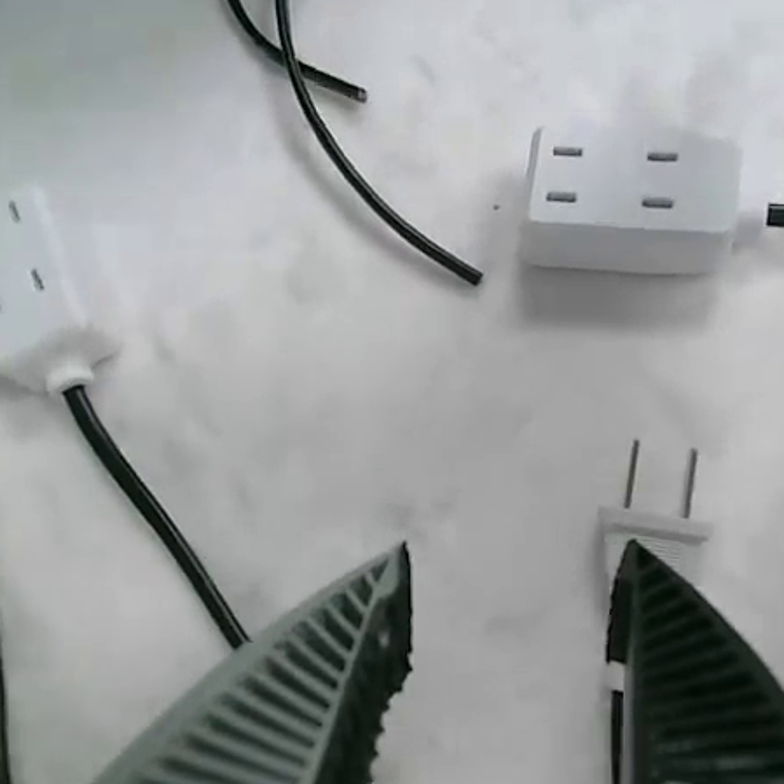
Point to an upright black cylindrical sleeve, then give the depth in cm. There isn't an upright black cylindrical sleeve in this view.
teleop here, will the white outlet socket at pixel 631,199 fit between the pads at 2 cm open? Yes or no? no
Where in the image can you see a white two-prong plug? 655,522
